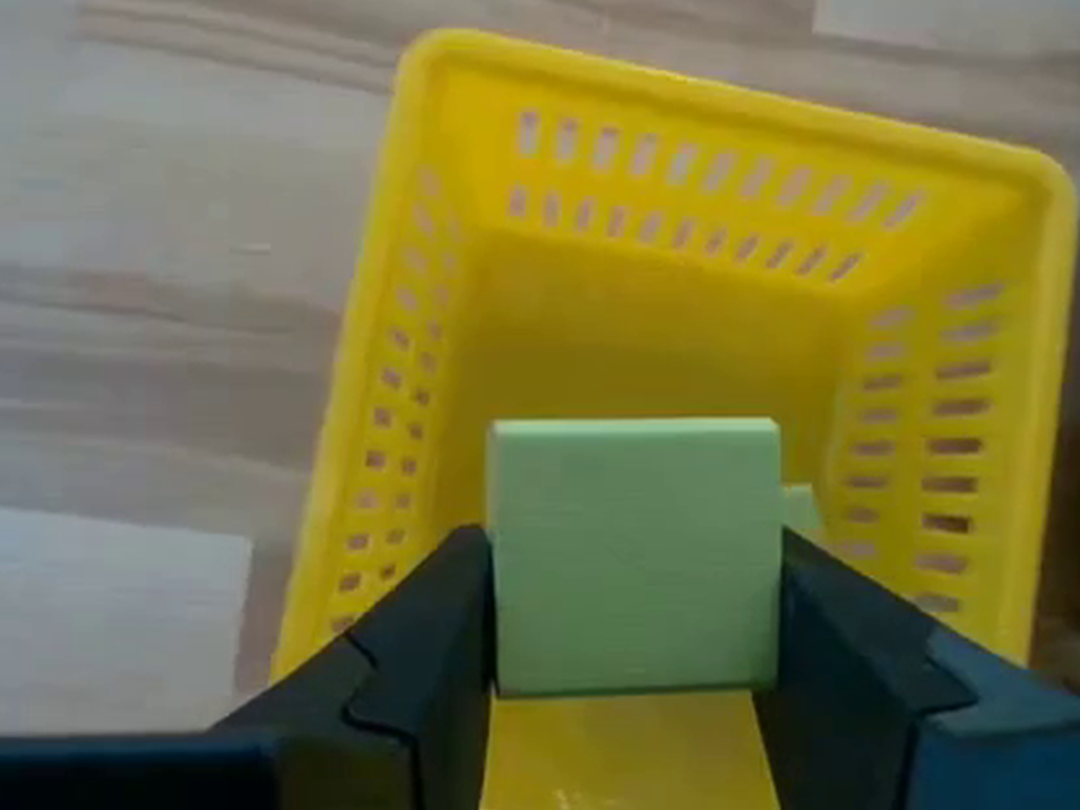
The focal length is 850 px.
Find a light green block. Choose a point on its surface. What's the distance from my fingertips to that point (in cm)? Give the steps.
Where the fingertips would meet: pixel (619, 562), depth ≈ 10.9 cm
Light green block: pixel (633, 503), depth ≈ 9.1 cm
Ahead = object depth - fingertip depth = 9.1 - 10.9 = -1.8 cm
Right of the fingertips ≈ 0.0 cm
Down from the fingertips ≈ -0.9 cm
Straight-line distance = √(ahead² + right² + down²) = √((-1.8)² + 0.0² + (-0.9)²) = 2.0 cm
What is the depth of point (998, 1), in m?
0.21
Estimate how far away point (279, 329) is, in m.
0.19
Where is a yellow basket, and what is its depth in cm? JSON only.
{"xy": [667, 246], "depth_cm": 18.5}
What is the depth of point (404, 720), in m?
0.06
